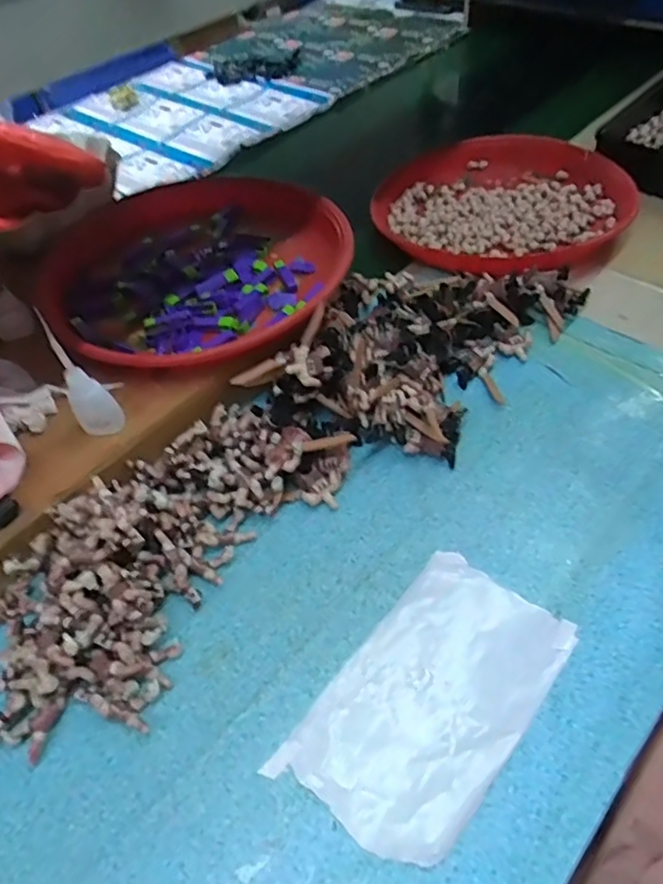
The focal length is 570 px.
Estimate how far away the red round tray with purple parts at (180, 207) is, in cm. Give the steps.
Endpoints: (32, 302), (353, 233)
True size ≈ 34.5 cm
Apparent size = √((353 - 32)² + (302 - 233)²) = 328 px
Distance = focal length × true size / apparent size = 570 × 34.5 / 328 = 60.0 cm
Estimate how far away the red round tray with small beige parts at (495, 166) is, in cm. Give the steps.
Endpoints: (370, 205), (641, 205)
True size ≈ 35.2 cm
Apparent size = 641 - 370 = 271 px
Distance = focal length × true size / apparent size = 570 × 35.2 / 271 = 74.0 cm
